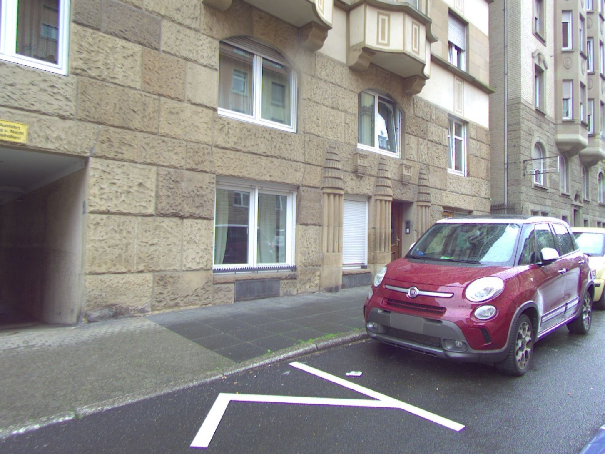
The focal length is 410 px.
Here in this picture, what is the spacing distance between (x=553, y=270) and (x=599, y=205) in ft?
80.3

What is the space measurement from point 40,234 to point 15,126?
12.0ft

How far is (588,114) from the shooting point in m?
20.9

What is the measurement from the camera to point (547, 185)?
1848 cm

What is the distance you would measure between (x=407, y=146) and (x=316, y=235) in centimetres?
418

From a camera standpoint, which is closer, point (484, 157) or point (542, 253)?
point (542, 253)

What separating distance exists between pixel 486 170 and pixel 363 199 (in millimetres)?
6685

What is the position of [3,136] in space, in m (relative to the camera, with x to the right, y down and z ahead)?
(-3.74, -1.09, 4.99)

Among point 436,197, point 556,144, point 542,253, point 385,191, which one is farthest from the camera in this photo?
point 556,144

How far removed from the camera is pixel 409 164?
11080 millimetres

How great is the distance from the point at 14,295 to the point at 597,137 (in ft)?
87.7

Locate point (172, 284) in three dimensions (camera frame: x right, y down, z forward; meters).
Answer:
(-2.10, 0.88, 6.55)

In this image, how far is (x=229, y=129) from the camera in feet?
23.9

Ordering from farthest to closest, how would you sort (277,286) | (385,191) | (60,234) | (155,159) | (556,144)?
1. (556,144)
2. (385,191)
3. (277,286)
4. (60,234)
5. (155,159)

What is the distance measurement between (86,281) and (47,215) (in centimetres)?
280

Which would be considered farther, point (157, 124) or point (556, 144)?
point (556, 144)

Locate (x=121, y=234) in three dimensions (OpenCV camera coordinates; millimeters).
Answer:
(-2685, 111, 6016)

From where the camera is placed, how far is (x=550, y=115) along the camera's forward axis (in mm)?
19328

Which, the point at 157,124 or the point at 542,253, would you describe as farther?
the point at 157,124

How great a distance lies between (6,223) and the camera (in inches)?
458

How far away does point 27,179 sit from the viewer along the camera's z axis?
8454 millimetres

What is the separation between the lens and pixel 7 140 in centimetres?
502

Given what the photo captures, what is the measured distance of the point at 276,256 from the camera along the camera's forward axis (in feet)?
29.3
